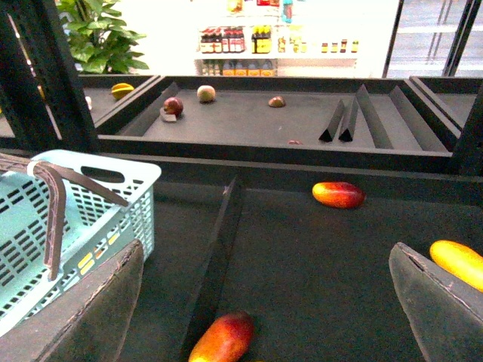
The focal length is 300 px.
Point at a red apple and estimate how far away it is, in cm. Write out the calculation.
Position in the image: (173, 105)
Opposite edges: (164, 107), (183, 107)
Size in the image = 183 − 164 = 19 px
True size ≈ 7.9 cm
Distance from the camera = focal length × true size / size in the image = 300 × 7.9 / 19 = 124.7 cm
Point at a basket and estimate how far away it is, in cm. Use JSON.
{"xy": [99, 226], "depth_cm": 43.3}
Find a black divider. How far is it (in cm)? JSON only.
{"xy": [426, 139], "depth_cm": 99.8}
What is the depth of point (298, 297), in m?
0.55
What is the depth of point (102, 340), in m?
0.08
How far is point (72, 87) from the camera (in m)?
0.84
